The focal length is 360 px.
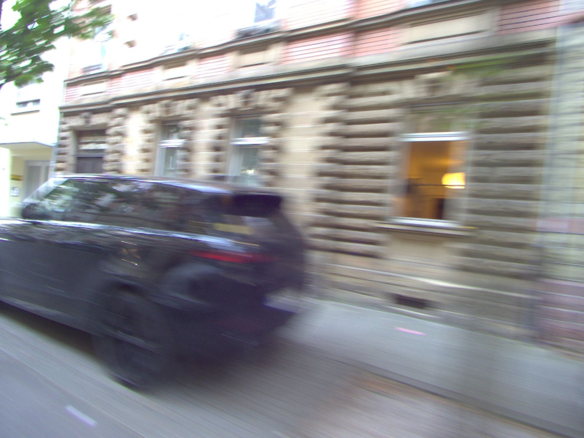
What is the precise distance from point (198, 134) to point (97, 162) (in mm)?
4551

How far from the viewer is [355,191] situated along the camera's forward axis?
6685 mm

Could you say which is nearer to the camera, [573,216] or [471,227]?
[573,216]

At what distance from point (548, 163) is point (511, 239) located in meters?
3.78

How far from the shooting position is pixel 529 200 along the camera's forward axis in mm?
5436

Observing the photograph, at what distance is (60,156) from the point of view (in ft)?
37.4

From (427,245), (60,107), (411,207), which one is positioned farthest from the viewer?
(60,107)

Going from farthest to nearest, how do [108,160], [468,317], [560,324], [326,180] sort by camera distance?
[108,160] → [326,180] → [468,317] → [560,324]

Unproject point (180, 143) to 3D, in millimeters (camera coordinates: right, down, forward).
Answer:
(-2791, -1813, 8975)

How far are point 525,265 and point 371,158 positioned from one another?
2827 millimetres

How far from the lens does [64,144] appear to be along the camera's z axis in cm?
1125

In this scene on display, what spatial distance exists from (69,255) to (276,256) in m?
1.97

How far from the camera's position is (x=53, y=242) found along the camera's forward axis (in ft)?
10.9

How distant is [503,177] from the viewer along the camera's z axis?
7.78ft

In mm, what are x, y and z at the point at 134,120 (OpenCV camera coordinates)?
(-4279, -2565, 9656)

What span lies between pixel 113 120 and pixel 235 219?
29.8 ft

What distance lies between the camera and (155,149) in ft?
30.3

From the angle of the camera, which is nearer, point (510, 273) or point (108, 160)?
point (510, 273)

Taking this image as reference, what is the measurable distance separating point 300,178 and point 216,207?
4347 millimetres

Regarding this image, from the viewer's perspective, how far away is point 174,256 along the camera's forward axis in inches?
108

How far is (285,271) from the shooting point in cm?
310

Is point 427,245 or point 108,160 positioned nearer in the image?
point 427,245

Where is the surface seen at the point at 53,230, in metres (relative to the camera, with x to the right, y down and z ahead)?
(-2.35, 0.11, 3.44)
